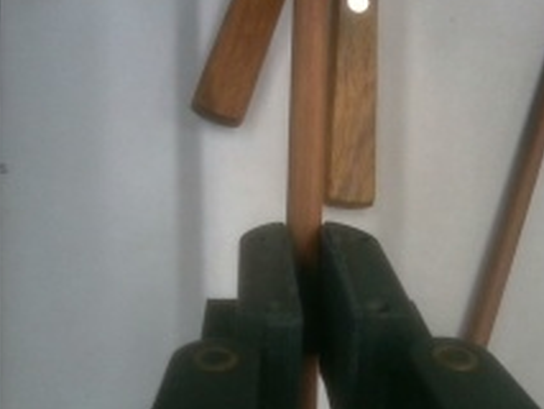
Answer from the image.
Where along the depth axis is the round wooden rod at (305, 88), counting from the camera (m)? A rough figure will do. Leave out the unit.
0.09

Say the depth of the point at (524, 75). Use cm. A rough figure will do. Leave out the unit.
19

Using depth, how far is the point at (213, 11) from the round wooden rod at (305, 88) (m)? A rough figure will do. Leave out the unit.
0.10

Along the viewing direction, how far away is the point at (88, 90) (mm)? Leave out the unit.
171

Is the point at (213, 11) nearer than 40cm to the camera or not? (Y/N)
Y

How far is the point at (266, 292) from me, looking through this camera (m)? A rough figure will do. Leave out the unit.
0.07

